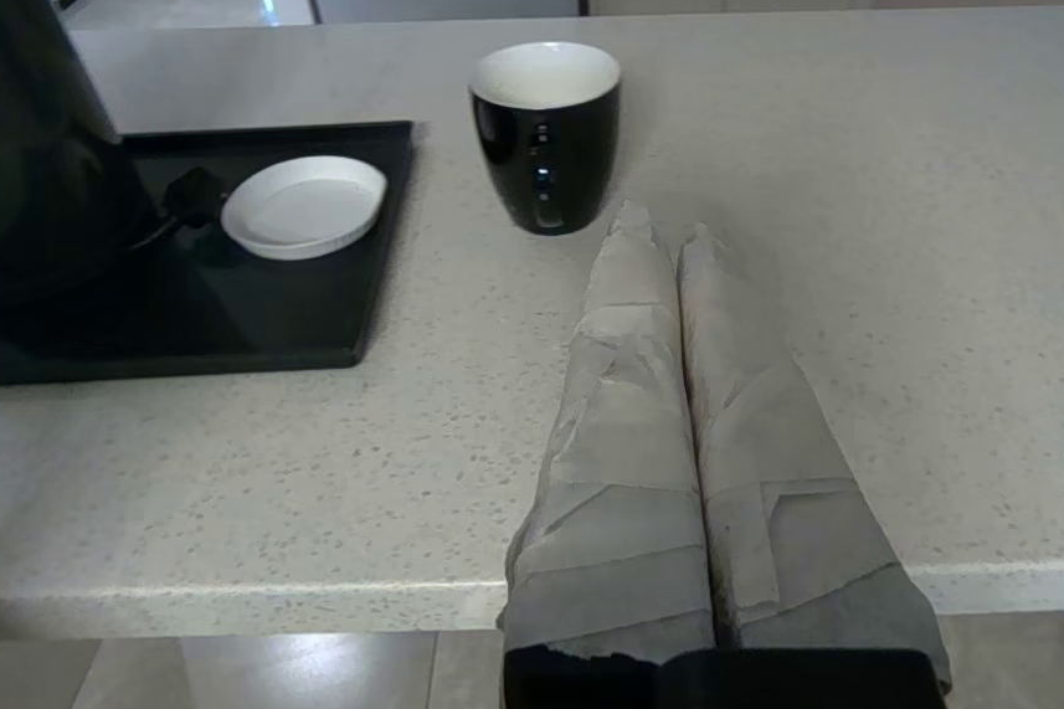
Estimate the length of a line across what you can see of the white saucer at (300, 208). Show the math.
Actual size ≈ 9.6 cm
Edge pixels: (222, 208), (378, 208)
Size in the image = 378 - 222 = 156 px
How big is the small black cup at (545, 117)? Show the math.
Actual size ≈ 12.1 cm
Edge pixels: (545, 42), (545, 234)
Size in the image = 234 - 42 = 192 px
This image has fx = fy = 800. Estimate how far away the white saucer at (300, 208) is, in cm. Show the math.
Depth = focal length * actual size / size in the image = 800 * 9.6 / 156 = 49.2 cm
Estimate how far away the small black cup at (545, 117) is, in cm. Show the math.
Depth = focal length * actual size / size in the image = 800 * 12.1 / 192 = 50.4 cm
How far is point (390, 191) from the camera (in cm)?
52.6
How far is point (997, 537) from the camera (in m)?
0.336
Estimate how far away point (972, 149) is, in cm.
57.2
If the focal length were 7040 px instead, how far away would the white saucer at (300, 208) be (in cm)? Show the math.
Depth = focal length * actual size / size in the image = 7040 * 9.6 / 156 = 433.2 cm
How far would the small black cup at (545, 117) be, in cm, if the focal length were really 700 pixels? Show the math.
Depth = focal length * actual size / size in the image = 700 * 12.1 / 192 = 44.1 cm
